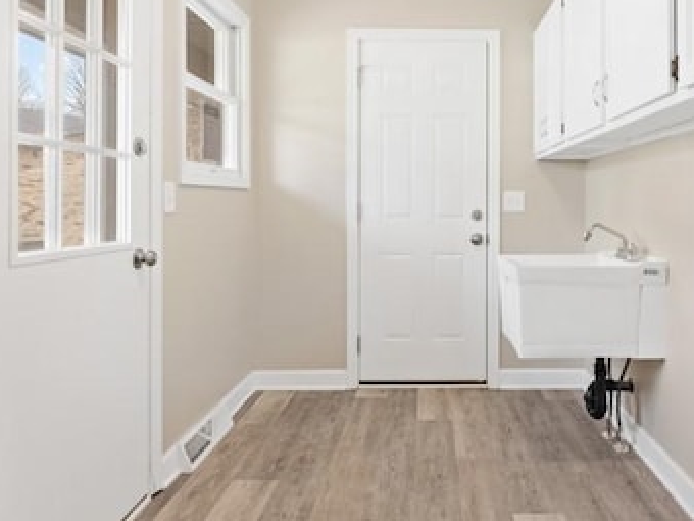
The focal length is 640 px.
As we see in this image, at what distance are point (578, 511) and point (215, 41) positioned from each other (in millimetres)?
2739

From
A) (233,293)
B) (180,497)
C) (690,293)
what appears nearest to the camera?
(690,293)

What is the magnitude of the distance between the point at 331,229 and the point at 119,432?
5.85 feet

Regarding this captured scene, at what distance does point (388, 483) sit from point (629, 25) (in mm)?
1828

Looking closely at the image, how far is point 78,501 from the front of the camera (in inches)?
78.5

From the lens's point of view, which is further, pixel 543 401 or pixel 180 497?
pixel 543 401

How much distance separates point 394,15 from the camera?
3547 millimetres

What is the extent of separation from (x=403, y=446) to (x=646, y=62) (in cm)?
186

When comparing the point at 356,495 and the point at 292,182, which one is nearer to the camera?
the point at 356,495

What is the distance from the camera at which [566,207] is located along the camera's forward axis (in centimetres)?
352

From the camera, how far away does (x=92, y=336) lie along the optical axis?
202 cm

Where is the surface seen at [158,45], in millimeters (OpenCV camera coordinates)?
(-680, -795, 2406)

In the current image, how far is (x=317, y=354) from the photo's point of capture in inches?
149

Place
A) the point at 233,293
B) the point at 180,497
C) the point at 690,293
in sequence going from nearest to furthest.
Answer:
the point at 690,293
the point at 180,497
the point at 233,293

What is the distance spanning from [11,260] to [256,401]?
2.12 m

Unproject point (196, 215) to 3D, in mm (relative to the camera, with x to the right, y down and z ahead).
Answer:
(-622, -202, 2835)

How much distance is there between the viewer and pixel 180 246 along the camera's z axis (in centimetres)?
266

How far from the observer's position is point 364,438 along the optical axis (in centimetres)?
294

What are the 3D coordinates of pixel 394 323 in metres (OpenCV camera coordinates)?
(0.29, 0.36, 3.73)

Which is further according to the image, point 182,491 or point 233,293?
point 233,293

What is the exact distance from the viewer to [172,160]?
259cm

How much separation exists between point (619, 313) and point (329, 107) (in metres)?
2.05

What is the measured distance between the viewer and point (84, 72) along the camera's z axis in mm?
1960
